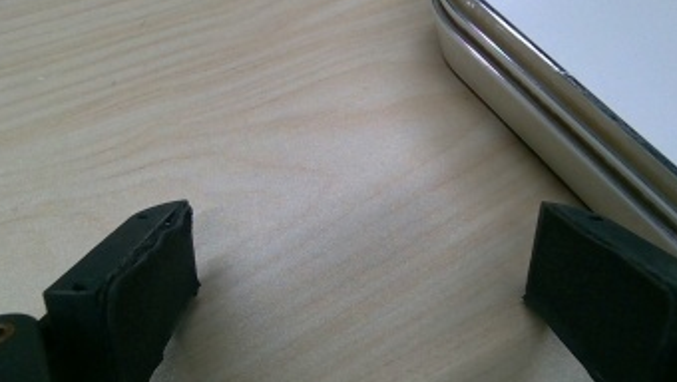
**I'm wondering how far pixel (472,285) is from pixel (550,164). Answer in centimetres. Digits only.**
4.0

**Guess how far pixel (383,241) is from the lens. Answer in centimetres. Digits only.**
10.8

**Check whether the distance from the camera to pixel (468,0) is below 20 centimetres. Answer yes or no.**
yes

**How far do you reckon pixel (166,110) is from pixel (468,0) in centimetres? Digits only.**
8.9

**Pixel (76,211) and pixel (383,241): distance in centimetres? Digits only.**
8.0

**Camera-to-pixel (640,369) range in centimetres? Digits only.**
6.2

